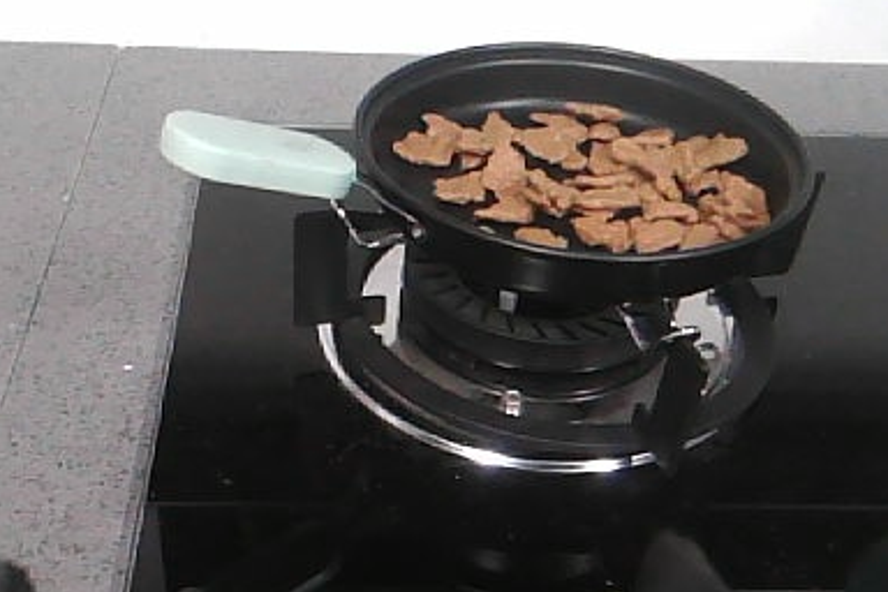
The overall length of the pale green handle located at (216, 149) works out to 0.061 m.
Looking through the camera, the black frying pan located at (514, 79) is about 0.476 m away.
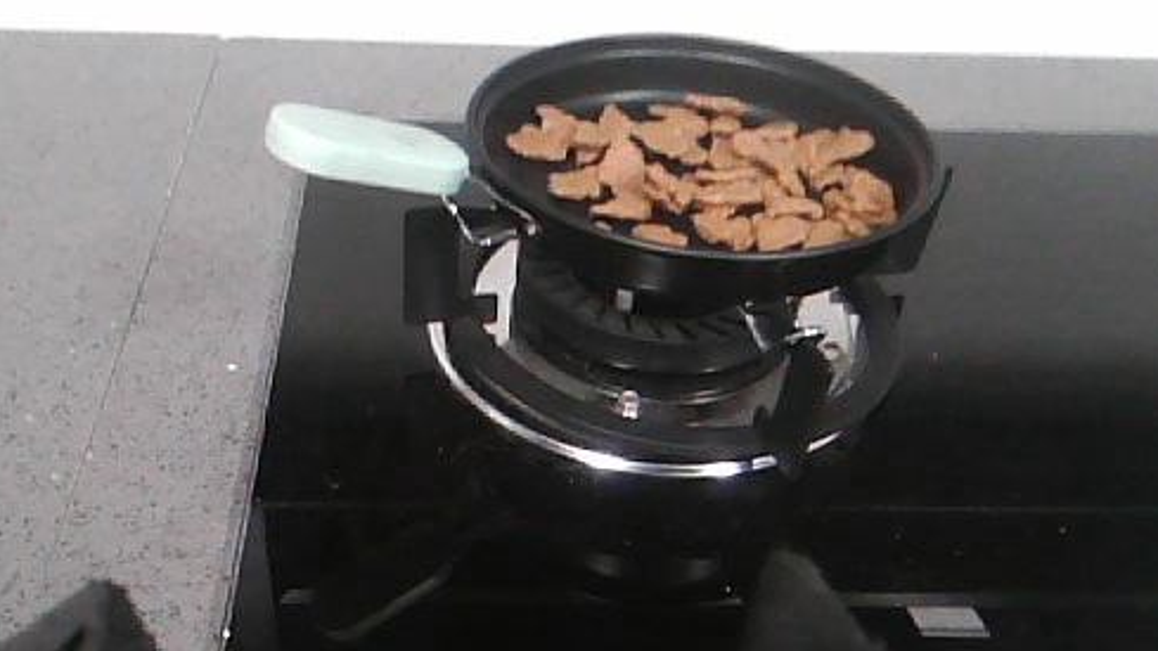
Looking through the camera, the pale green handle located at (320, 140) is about 0.330 m away.
